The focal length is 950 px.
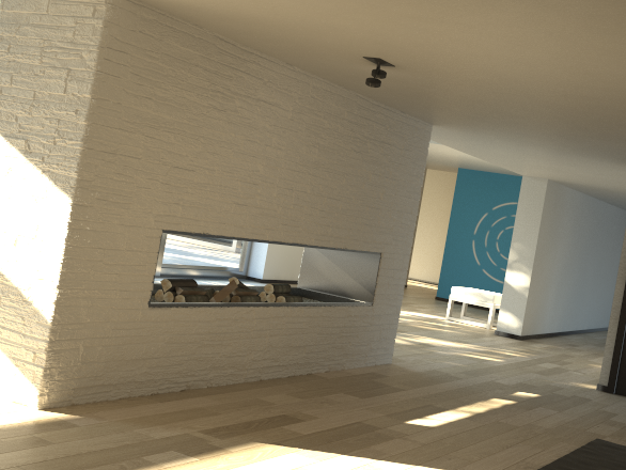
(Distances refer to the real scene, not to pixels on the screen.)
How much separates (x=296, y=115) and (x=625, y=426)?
10.3 feet

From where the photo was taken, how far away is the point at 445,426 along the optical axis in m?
5.51

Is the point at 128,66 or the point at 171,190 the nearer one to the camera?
the point at 128,66

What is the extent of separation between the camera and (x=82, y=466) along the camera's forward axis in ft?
12.1

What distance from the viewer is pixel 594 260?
44.7 feet

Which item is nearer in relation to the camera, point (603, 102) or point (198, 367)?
point (603, 102)

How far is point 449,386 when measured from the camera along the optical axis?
22.9 feet

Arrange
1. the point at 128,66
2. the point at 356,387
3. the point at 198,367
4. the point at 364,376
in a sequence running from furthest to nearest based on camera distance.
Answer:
the point at 364,376 → the point at 356,387 → the point at 198,367 → the point at 128,66

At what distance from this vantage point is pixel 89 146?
4.43 metres

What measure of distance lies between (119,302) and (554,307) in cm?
854

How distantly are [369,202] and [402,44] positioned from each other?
2532 millimetres

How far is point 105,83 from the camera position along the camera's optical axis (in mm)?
4449

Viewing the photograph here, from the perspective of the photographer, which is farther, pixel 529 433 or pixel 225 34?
pixel 529 433

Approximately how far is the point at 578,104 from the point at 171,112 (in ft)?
7.32

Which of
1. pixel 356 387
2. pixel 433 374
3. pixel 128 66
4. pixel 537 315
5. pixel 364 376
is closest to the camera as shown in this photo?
pixel 128 66

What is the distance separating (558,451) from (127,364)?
8.00 ft

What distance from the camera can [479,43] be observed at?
13.3 feet

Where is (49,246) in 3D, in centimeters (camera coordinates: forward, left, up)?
(445, 121, -5)

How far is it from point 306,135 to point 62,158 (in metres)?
1.92

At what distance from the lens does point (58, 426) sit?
4.20m

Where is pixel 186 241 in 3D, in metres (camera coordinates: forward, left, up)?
(12.04, 1.58, -0.09)

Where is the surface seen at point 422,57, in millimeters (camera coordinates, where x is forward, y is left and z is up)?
(4652, -542, 881)

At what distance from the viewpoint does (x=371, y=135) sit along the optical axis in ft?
22.0
